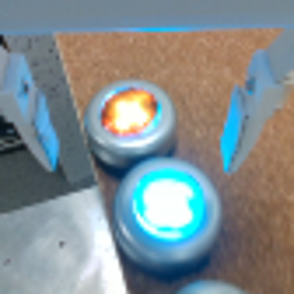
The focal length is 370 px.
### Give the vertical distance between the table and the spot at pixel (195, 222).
4.0 cm

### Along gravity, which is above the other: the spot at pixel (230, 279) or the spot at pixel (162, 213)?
the spot at pixel (162, 213)

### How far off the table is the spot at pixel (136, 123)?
4.1 cm

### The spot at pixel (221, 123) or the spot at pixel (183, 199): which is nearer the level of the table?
the spot at pixel (221, 123)

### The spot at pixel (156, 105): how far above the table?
4.1 cm

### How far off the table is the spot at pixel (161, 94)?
3.7 cm

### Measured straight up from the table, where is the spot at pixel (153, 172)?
4.2 cm

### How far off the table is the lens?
24.9 cm

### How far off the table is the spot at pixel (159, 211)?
4.4 cm

